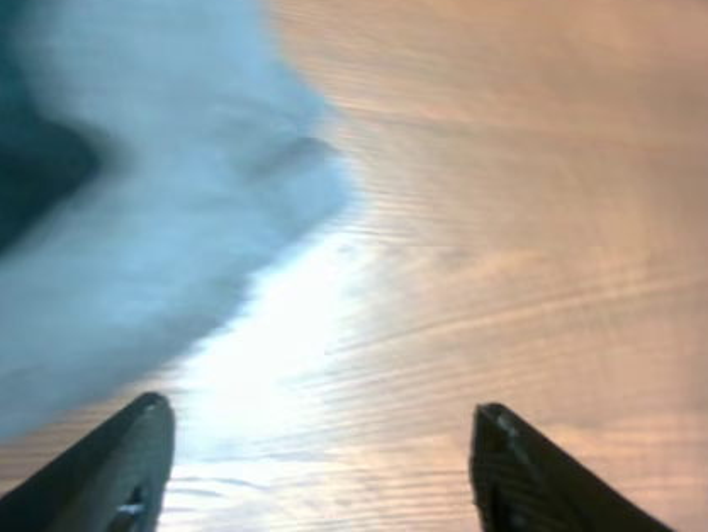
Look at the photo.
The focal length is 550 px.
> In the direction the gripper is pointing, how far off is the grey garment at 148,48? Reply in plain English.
The approach depth from the fingertips to the grey garment at 148,48 is about 16.4 cm.
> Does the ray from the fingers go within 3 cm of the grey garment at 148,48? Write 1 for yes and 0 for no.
0
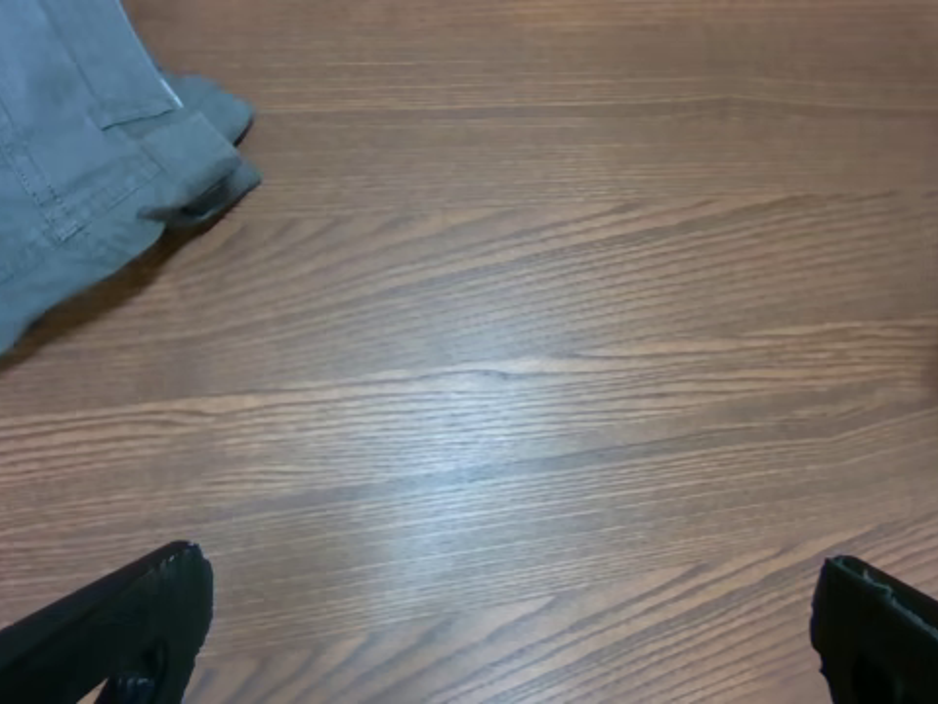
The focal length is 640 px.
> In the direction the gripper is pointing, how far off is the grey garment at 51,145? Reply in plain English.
The approach depth from the fingertips to the grey garment at 51,145 is about 28.4 cm.
